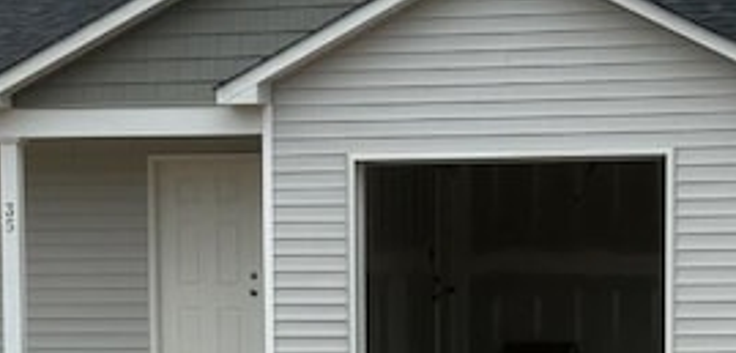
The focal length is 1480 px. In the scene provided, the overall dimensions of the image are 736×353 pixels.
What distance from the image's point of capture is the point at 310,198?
10.2 metres

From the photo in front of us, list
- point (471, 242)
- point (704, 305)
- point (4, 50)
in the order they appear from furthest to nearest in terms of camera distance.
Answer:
point (471, 242) → point (4, 50) → point (704, 305)

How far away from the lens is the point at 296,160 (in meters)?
10.2

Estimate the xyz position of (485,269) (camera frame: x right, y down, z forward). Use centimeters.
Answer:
(110, 87, 1376)

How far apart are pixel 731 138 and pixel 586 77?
1029 millimetres

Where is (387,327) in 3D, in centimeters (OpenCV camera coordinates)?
(16, 124, 1219)

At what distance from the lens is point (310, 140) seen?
10.2 metres

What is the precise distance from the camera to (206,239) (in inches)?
462

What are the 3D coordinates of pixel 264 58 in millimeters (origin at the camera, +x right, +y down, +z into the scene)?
(-758, -860, 10800)

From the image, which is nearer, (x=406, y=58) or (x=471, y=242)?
(x=406, y=58)

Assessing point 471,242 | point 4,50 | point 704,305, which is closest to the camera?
point 704,305

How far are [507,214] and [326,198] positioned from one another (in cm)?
384

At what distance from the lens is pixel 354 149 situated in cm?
1015

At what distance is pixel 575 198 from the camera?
44.6 ft

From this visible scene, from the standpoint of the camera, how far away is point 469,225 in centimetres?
1372

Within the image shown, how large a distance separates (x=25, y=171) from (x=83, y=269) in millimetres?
912

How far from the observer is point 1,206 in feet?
36.5

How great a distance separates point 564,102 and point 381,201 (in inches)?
98.3

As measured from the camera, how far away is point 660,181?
13.3m

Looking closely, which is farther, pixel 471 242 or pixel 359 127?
pixel 471 242

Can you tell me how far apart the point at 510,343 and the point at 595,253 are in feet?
3.74

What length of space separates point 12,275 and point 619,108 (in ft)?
15.1
